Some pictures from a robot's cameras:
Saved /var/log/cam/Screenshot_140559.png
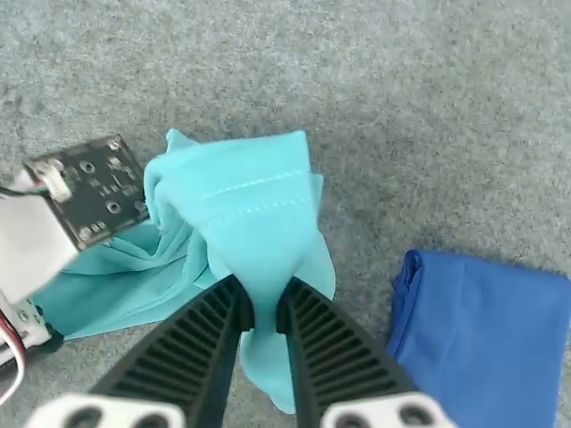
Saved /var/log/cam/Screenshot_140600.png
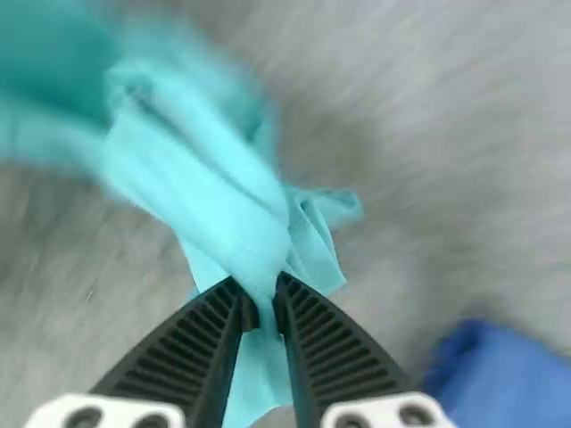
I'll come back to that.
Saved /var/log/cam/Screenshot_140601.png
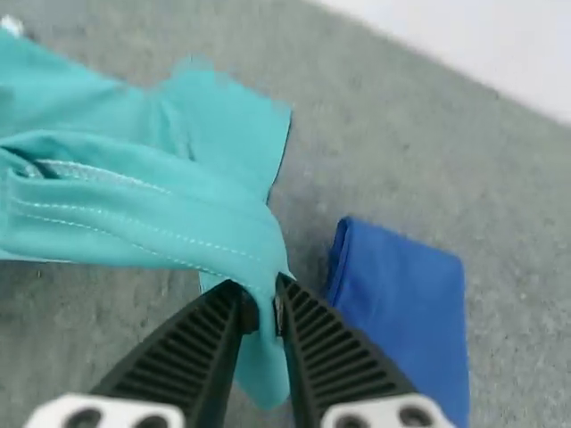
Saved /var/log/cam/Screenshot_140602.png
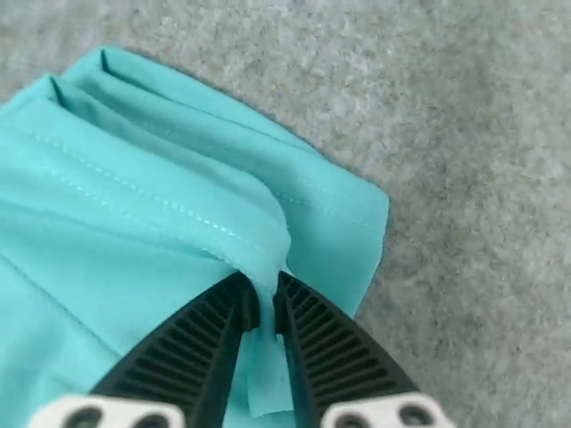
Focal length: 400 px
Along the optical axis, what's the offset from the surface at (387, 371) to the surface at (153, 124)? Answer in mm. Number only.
42
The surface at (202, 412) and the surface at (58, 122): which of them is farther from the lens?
surface at (58, 122)
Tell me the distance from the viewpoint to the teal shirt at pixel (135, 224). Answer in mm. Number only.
124
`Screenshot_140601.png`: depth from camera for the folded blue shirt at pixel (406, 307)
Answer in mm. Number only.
359
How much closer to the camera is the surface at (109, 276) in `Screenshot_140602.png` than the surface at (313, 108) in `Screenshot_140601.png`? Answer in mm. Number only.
297
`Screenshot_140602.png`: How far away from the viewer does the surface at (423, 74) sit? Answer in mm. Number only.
155
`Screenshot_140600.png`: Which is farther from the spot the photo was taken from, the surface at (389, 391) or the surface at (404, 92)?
surface at (404, 92)
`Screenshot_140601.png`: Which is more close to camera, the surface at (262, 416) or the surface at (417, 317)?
surface at (262, 416)
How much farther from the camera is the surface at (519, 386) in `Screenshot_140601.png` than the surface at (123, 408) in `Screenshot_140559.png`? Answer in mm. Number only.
327
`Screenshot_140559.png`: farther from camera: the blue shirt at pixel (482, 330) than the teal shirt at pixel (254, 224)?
yes
